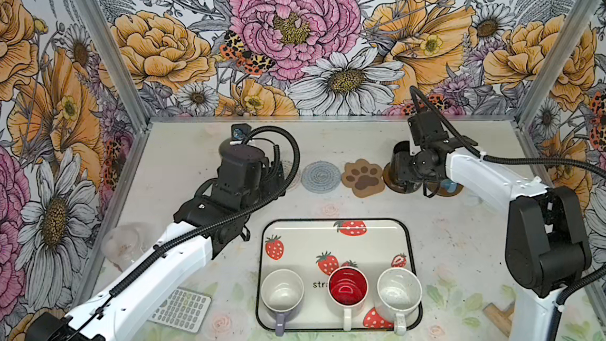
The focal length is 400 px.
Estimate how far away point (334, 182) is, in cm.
109.0
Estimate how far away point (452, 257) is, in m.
0.95
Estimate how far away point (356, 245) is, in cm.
97.3
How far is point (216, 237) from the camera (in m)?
0.56
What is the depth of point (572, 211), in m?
0.55
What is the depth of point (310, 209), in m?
1.04
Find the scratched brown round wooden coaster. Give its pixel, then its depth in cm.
(387, 176), 108.5 cm
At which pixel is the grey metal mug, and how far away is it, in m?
(228, 149), 1.028 m
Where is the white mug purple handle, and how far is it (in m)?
(283, 290), 0.879 m
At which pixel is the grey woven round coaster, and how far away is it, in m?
(321, 176), 1.102 m
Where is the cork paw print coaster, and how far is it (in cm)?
(366, 179), 109.8 cm
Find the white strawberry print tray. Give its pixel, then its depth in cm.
(314, 248), 95.7 cm
